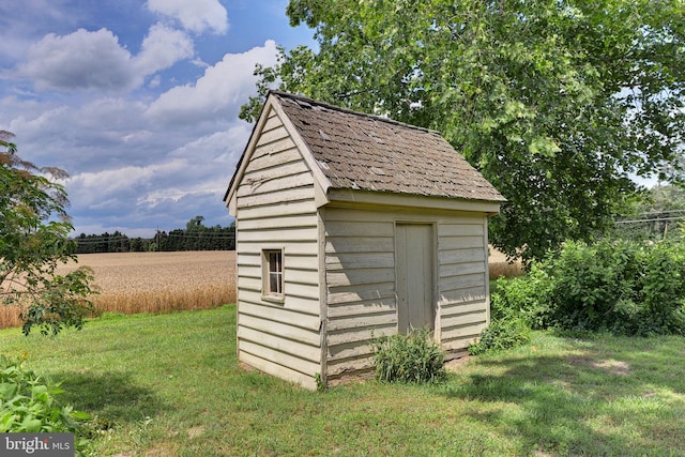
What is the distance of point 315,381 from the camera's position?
636cm

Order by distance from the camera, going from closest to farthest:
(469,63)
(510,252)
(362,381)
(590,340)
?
(362,381), (590,340), (469,63), (510,252)

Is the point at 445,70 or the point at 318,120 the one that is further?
the point at 445,70

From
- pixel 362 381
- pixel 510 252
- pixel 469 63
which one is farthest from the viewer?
pixel 510 252

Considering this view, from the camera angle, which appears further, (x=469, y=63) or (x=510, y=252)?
(x=510, y=252)

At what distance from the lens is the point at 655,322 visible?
31.7 ft

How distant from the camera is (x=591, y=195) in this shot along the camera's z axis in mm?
15289

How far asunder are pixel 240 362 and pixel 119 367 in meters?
2.18

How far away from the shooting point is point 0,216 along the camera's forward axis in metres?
5.22

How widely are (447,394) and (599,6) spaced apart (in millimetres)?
13185

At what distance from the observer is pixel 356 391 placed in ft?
20.1

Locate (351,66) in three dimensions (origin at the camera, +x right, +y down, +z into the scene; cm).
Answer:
(32, -569, 1516)

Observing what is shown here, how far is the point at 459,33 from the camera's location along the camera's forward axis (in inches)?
525

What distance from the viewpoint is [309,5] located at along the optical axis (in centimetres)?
1838

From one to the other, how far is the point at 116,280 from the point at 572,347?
1907 centimetres

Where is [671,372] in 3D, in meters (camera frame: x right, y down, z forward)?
(5.16, 2.27, 6.75)

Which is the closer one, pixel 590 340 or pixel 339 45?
pixel 590 340

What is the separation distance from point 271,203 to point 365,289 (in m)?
2.27

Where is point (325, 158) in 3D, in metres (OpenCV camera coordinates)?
(-0.26, -1.07, 6.62)

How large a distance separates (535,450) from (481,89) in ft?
31.5

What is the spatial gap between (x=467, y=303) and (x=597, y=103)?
8694 millimetres

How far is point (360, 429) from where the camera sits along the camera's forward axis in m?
4.90

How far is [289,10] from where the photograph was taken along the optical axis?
1884 centimetres
